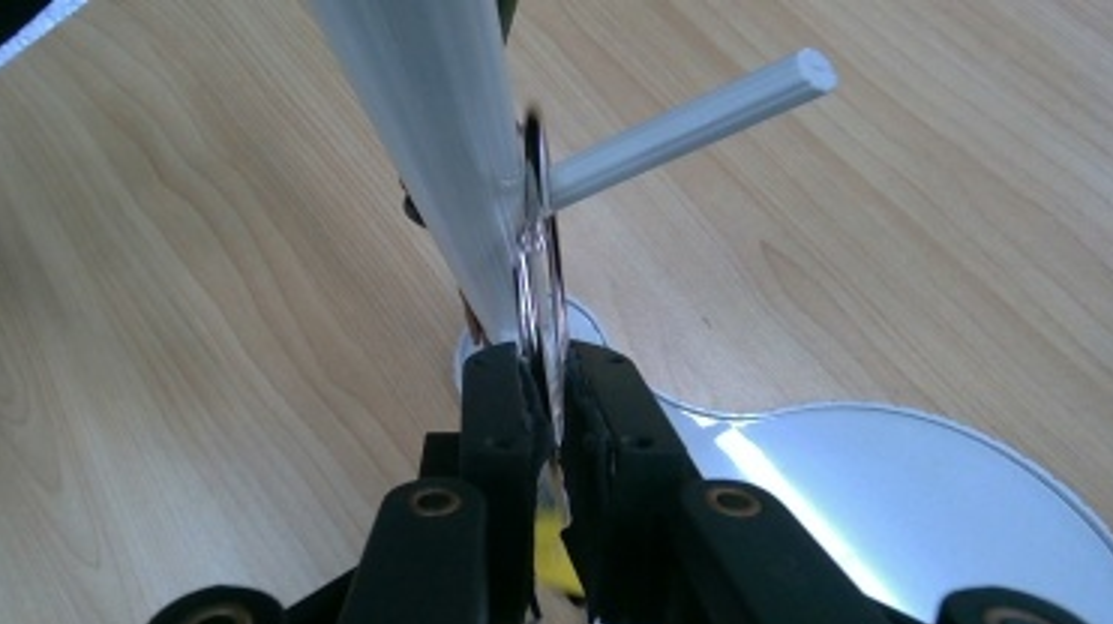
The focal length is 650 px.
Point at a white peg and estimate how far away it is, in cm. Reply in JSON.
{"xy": [691, 121], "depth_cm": 9.8}
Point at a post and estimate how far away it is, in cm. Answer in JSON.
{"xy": [433, 136], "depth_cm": 8.0}
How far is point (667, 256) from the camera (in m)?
0.256
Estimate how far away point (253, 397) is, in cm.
27.1
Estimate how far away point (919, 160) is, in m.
0.249
